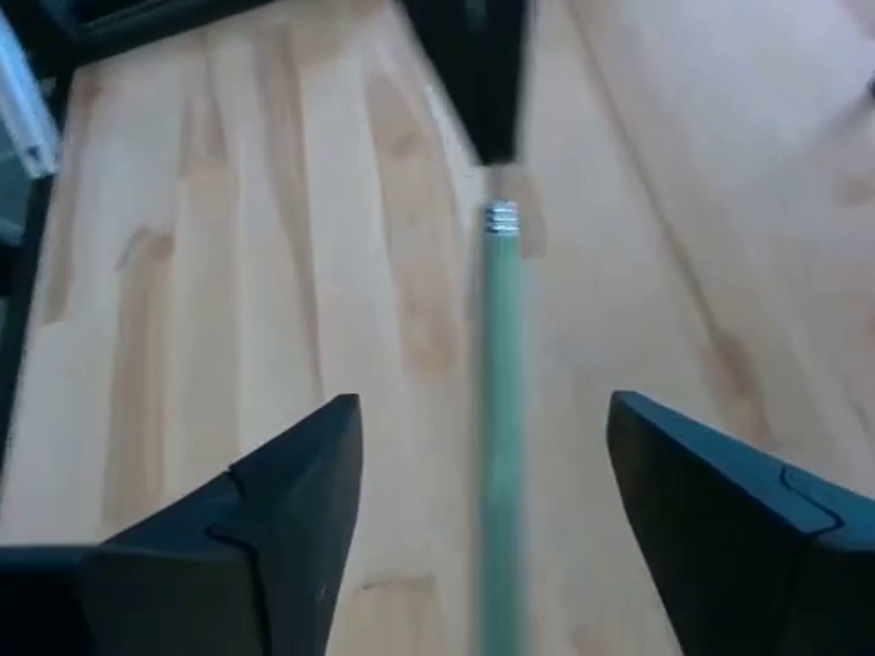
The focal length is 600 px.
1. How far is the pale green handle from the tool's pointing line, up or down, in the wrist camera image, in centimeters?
down 13.6
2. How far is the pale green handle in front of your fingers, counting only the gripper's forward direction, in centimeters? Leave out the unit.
9.2
